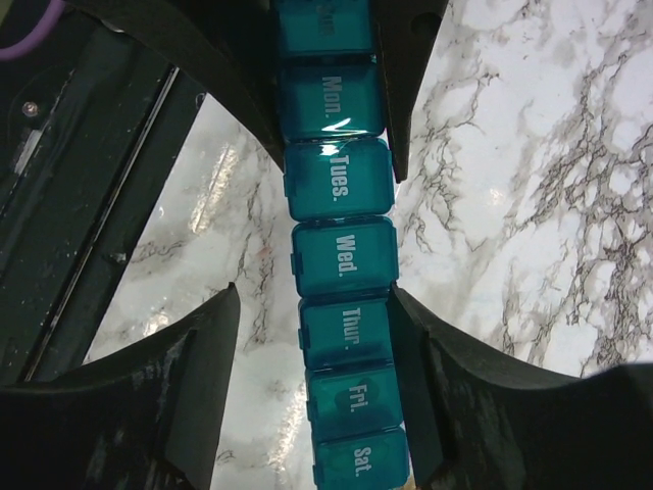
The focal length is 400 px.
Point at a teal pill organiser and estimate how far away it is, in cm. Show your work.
Location: (334, 179)
Endpoints: (284, 183), (391, 174)
Span in the image = √((391 - 284)² + (183 - 174)²) = 107 px
Real span ≈ 3.9 cm
Distance = focal length × real span / span in the image = 400 × 3.9 / 107 = 14.6 cm
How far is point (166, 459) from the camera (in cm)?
8.1
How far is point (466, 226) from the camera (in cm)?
33.4
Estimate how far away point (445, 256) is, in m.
0.329
